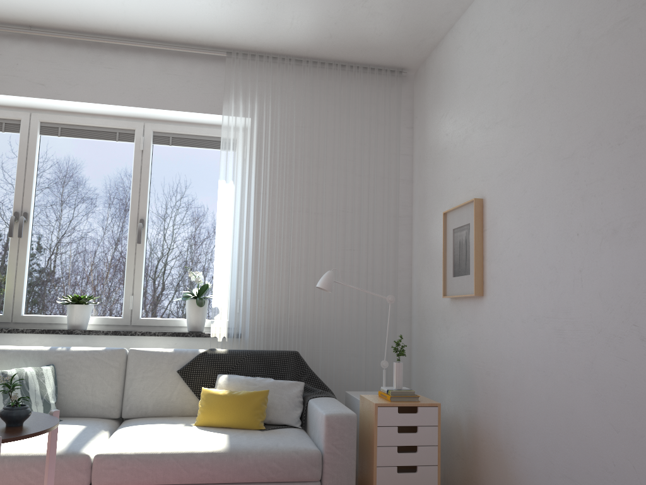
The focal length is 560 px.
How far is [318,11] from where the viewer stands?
3.40 m

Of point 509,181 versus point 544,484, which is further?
point 509,181

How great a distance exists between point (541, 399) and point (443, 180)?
63.6 inches

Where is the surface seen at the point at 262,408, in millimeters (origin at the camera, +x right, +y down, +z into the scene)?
(-324, 833, 2978)

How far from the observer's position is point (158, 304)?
3956 mm

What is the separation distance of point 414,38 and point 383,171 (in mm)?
907

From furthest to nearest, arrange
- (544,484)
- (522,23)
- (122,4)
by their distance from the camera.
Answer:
1. (122,4)
2. (522,23)
3. (544,484)

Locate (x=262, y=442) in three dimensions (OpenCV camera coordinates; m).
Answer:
(-0.30, 0.92, 2.72)

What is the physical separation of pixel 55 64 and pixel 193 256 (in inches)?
62.0

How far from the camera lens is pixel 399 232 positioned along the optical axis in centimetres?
408

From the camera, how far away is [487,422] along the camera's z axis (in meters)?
2.84

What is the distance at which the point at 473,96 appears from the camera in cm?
319

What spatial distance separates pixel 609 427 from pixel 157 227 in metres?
3.10

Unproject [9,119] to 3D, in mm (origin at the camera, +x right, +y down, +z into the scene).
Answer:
(-2174, -919, 3882)

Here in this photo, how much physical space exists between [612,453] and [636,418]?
7.2 inches

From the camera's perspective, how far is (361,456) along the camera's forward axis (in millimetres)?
2983

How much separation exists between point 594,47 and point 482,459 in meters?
2.00

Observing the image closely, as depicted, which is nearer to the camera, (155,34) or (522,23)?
(522,23)

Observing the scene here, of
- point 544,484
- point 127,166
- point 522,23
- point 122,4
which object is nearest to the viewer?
point 544,484

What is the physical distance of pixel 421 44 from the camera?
149 inches

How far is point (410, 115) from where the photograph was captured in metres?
4.19

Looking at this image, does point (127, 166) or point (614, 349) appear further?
point (127, 166)

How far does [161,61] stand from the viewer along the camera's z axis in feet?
12.7
